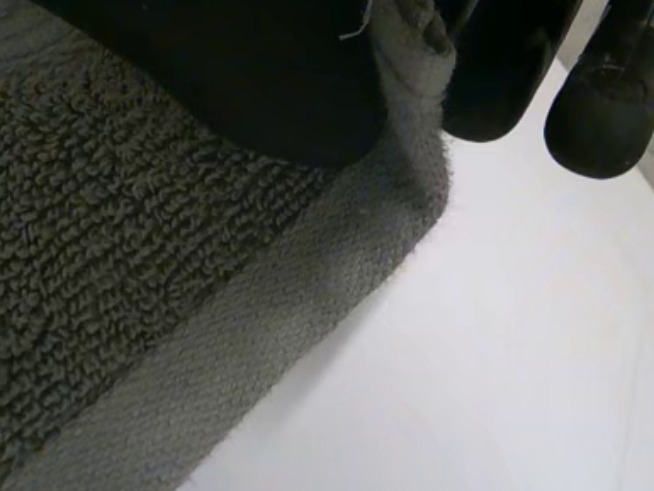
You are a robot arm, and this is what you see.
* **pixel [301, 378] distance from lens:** 17.9 centimeters
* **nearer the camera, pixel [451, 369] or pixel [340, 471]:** pixel [340, 471]
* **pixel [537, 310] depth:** 28.6 centimeters
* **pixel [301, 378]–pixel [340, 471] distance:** 2.5 centimeters
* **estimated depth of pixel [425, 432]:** 20.3 centimeters
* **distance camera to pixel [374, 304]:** 21.3 centimeters
